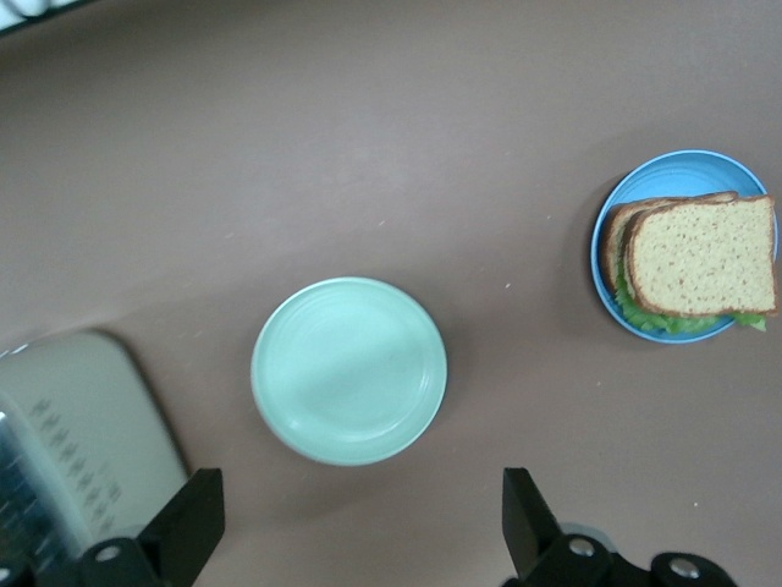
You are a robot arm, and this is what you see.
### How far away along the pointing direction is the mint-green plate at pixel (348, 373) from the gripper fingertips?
33.7 centimeters.

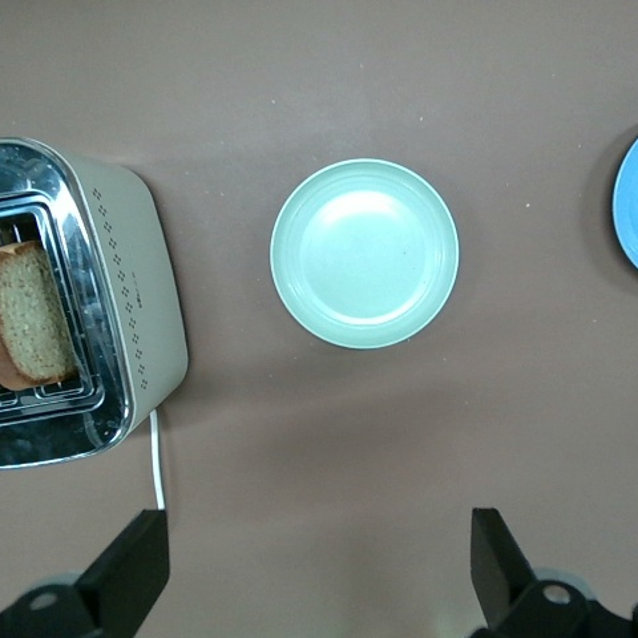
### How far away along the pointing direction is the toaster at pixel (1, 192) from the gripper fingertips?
21.3 centimeters.

